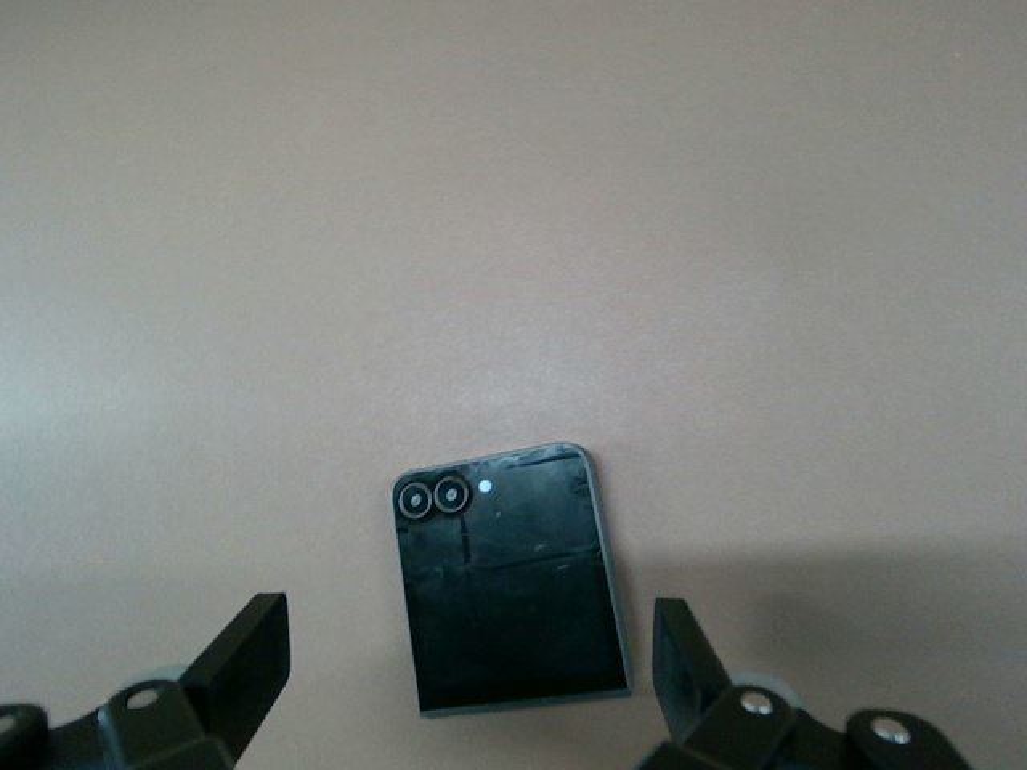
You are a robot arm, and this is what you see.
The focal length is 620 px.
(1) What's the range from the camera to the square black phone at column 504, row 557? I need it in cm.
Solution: 21.5 cm
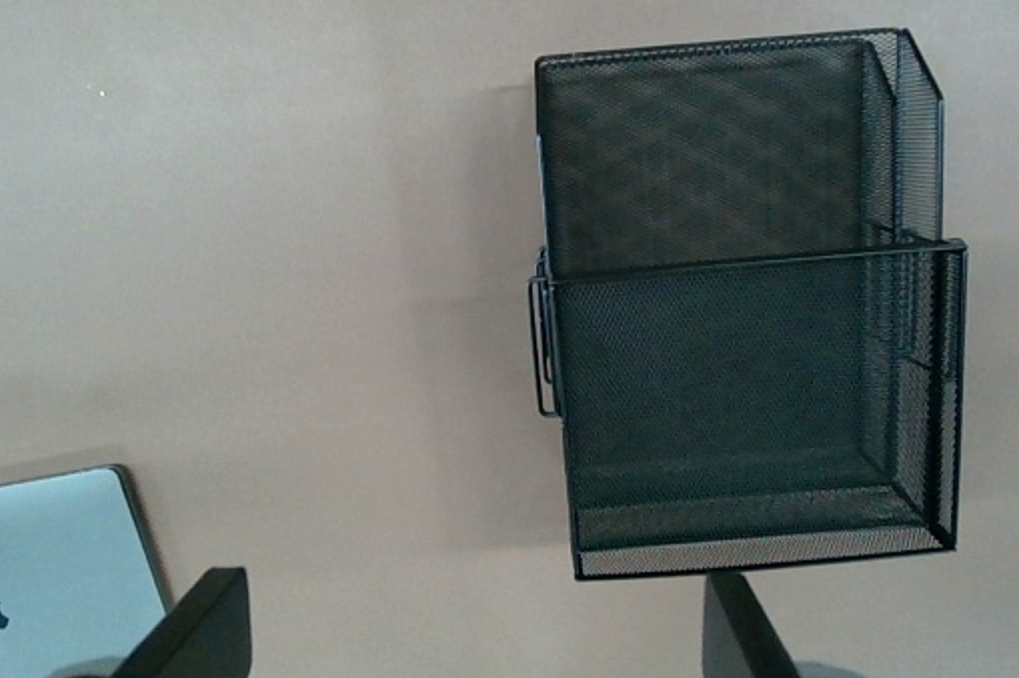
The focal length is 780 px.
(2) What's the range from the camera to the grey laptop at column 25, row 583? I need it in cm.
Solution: 66.3 cm
